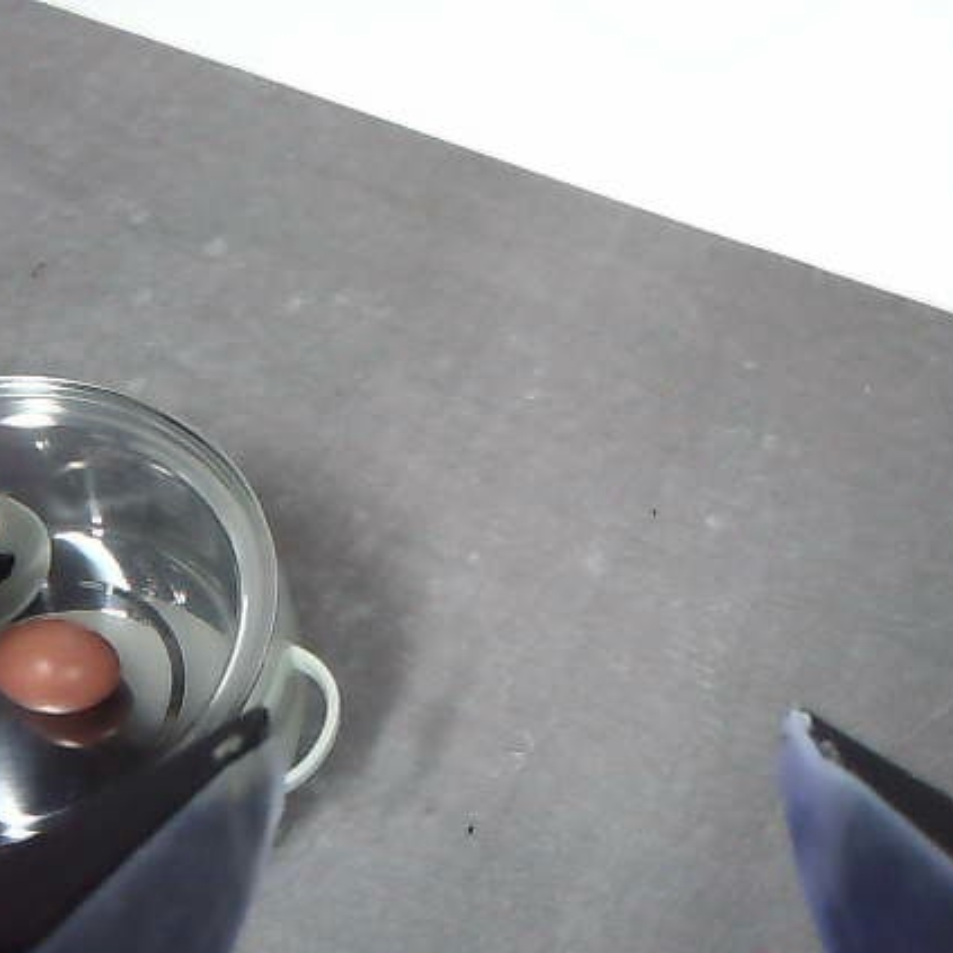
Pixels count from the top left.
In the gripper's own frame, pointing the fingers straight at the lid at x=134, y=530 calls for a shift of 19.6 centimeters to the left and 10.6 centimeters down.
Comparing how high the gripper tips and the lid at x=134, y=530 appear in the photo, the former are lower.
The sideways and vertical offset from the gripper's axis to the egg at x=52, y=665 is 20.6 centimeters to the left and 13.8 centimeters down.
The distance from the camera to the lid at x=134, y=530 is 50.1 centimeters.
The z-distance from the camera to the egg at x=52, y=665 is 43.9 centimeters.
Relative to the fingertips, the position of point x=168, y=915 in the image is lower.
